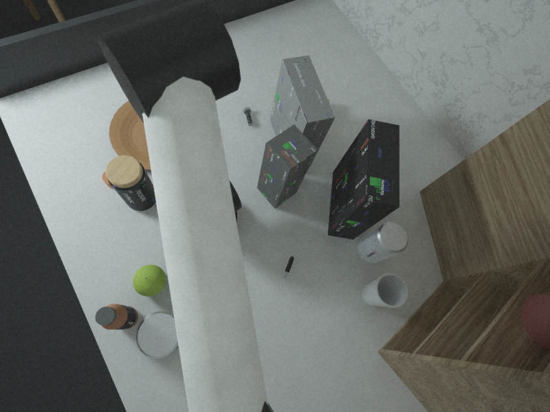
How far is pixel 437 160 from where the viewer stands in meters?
0.897

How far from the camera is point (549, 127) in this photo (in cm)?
50.8

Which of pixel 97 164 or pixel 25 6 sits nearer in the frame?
pixel 97 164

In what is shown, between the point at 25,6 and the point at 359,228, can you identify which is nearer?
the point at 359,228

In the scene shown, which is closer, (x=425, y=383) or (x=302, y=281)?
(x=425, y=383)

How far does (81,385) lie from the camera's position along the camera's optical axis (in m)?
1.132

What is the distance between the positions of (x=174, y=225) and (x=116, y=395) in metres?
1.154

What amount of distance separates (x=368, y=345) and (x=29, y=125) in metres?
0.926

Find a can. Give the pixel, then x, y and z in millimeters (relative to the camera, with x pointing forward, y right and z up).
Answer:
(157,335), at (631, -224, -248)

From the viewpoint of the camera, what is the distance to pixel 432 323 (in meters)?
0.732

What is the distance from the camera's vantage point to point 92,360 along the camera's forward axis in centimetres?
116.2

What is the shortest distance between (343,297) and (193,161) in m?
0.554

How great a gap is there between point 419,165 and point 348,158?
280 millimetres

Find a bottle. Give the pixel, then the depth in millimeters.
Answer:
(117, 316), 566 millimeters

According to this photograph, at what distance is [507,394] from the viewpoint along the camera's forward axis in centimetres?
40.0

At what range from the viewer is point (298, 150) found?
60.5 cm

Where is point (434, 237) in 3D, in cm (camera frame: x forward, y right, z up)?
(80.0, 38.8, -7.8)

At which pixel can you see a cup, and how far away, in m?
(387, 291), 0.721 m

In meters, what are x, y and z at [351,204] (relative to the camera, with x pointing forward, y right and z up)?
(0.637, 0.148, 0.002)

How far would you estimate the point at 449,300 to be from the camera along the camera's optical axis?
75.5cm
